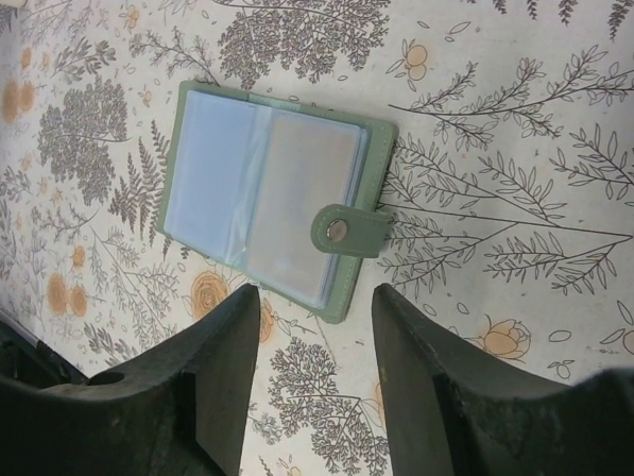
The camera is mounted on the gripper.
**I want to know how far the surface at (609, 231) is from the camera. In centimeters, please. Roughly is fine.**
17 centimeters

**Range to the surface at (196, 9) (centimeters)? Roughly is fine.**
30 centimeters

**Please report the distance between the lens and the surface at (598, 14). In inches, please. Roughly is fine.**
7 inches

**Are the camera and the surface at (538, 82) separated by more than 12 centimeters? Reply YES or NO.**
YES

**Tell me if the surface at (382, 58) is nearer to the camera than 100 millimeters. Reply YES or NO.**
NO

